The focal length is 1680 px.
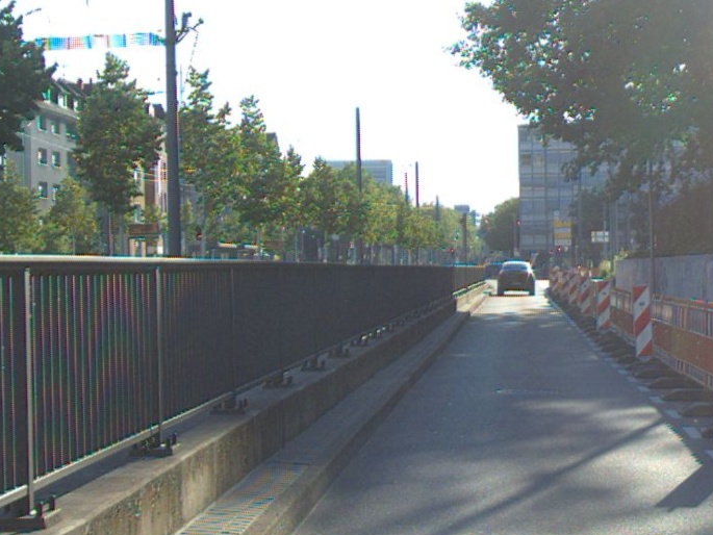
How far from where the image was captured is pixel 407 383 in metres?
20.8

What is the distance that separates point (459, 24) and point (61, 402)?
195ft

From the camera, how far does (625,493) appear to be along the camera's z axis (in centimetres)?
1161

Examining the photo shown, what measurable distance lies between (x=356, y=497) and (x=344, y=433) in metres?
2.93

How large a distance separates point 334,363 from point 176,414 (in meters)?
8.20

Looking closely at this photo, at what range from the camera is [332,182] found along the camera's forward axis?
257 ft

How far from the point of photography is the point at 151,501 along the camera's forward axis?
8.08 metres

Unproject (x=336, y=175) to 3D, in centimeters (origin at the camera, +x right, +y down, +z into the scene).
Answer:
(-86, -406, 7815)

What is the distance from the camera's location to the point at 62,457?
7.31 m

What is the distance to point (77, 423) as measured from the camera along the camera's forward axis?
7.46m

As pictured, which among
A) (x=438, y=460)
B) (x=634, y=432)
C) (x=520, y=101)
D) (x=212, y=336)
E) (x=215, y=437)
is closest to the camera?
(x=215, y=437)

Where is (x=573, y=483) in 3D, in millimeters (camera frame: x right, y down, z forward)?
(1572, 1502, 12148)

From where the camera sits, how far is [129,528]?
759 cm

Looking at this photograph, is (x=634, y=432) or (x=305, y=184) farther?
(x=305, y=184)

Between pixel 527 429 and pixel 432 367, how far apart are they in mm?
10222

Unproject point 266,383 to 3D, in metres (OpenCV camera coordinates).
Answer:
(-0.67, 0.84, 12.95)

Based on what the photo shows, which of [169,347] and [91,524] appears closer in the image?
[91,524]

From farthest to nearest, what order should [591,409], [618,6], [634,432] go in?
[618,6]
[591,409]
[634,432]

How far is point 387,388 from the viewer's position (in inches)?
777

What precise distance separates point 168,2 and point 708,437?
31.6 metres

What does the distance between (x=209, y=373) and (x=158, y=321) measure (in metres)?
1.61

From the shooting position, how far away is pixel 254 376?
12.6 m

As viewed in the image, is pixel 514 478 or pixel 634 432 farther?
pixel 634 432
